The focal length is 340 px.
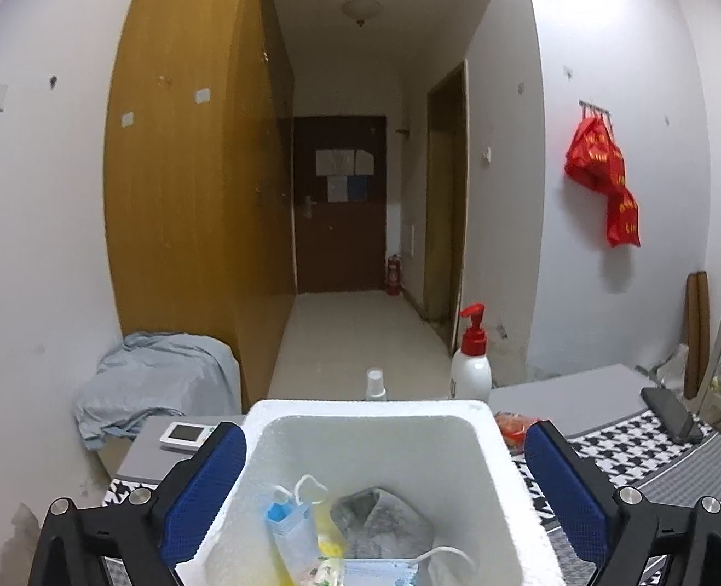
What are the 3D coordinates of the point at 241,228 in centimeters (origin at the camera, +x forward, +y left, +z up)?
(149.3, 55.8, 30.7)

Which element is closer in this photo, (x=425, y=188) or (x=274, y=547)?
(x=274, y=547)

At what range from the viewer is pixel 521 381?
1.424 meters

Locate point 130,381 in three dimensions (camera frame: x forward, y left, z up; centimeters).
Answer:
(97.1, 83.3, -29.1)

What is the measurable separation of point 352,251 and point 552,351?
2762mm

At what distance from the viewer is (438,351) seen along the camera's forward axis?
2.387 metres

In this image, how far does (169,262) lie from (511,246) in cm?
152.7

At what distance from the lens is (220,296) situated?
1.285m

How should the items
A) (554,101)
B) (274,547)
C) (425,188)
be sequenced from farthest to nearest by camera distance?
(425,188) → (554,101) → (274,547)

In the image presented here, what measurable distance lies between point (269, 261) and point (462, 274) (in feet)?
4.215

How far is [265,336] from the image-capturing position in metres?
1.968

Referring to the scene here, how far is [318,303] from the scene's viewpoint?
11.666 ft

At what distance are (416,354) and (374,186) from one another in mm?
2132

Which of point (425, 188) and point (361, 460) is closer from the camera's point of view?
point (361, 460)

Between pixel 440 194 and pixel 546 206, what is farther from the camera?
pixel 440 194

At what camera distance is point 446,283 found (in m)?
2.819

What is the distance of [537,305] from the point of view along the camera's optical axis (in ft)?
4.318

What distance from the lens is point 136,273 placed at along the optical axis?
1.212 metres

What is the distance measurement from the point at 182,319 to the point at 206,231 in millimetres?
387

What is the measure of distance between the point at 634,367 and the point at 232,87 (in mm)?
2550

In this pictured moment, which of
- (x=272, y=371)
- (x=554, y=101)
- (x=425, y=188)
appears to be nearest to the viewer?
(x=554, y=101)

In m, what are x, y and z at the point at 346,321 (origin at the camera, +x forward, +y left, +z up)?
(3.018, 0.123, -0.257)

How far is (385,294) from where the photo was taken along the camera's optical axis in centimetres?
382.9
